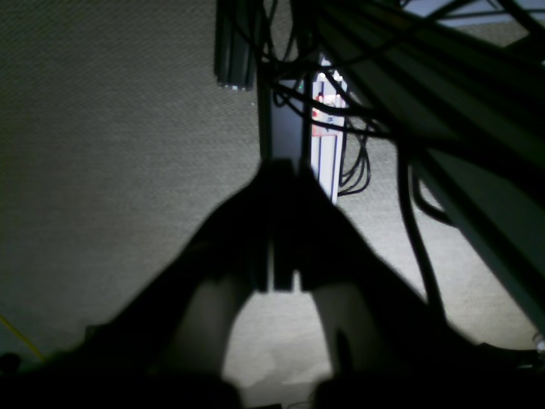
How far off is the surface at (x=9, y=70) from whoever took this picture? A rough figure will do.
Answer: 0.54 metres.
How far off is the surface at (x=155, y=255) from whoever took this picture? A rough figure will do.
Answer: 0.83 metres.
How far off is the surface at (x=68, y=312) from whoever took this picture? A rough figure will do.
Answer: 0.96 metres.
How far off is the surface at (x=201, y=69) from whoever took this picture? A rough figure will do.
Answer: 0.54 metres.
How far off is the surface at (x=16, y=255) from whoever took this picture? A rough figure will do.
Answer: 0.80 metres.
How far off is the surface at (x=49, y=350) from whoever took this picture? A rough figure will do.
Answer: 1.10 metres.
